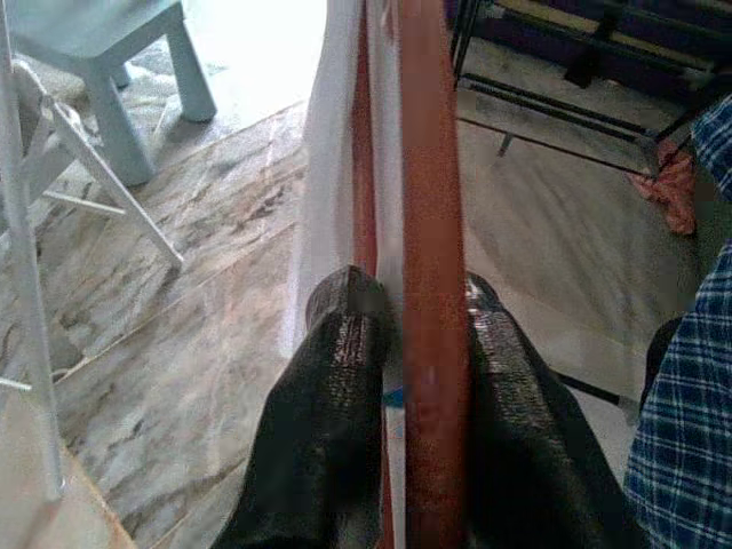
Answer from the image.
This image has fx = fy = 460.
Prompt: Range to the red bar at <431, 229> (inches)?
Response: Roughly 2.5 in

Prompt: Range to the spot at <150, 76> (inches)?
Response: Roughly 47.6 in

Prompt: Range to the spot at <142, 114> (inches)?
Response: Roughly 44.4 in

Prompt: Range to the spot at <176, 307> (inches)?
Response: Roughly 33.8 in

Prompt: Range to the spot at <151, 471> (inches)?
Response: Roughly 27.7 in

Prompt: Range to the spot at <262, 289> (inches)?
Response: Roughly 35.3 in

